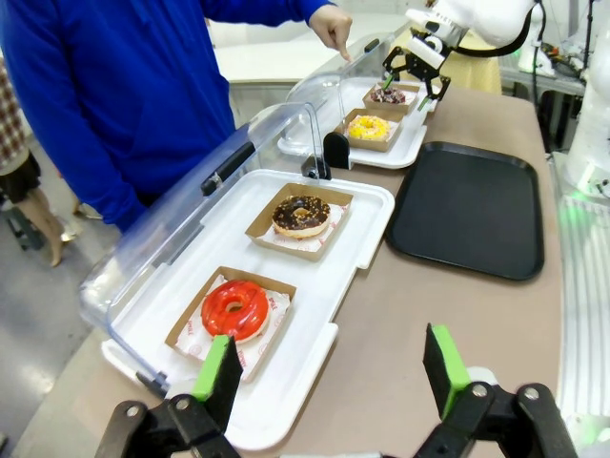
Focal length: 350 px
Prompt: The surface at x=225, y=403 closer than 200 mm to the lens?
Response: Yes

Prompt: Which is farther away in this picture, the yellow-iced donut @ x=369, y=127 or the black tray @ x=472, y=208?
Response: yellow-iced donut

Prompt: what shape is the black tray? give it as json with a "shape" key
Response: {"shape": "rectangle with rounded corners"}

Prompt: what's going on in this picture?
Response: donuts in cardboard holders sit on white trays with clear lids, next to an empty black tray, while a person in blue points and a robot arm reaches toward the far end of the table.

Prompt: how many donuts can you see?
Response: four donuts

